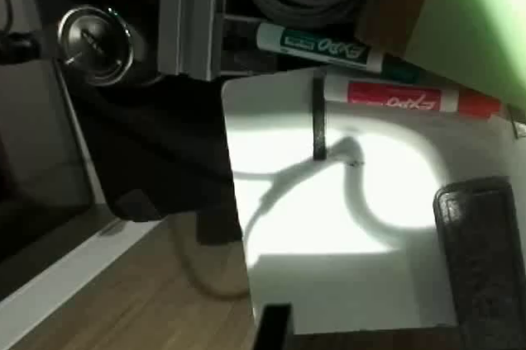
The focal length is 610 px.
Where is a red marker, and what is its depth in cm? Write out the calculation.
Position in the image: (362, 91)
Edge pixels: (324, 86), (499, 106)
Size in pixels = sqrt((499 - 324)**2 + (106 - 86)**2) = 176 px
Real size ~ 12.3 cm
Depth = focal length * real size / size in pixels = 610 * 12.3 / 176 = 42.6 cm
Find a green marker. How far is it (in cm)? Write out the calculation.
Position in the image: (292, 41)
Edge pixels: (256, 33), (420, 71)
Size in pixels = sqrt((420 - 256)**2 + (71 - 33)**2) = 168 px
Real size ~ 11.8 cm
Depth = focal length * real size / size in pixels = 610 * 11.8 / 168 = 42.8 cm
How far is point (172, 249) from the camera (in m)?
1.192
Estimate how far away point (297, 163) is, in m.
0.457
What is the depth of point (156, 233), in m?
1.292
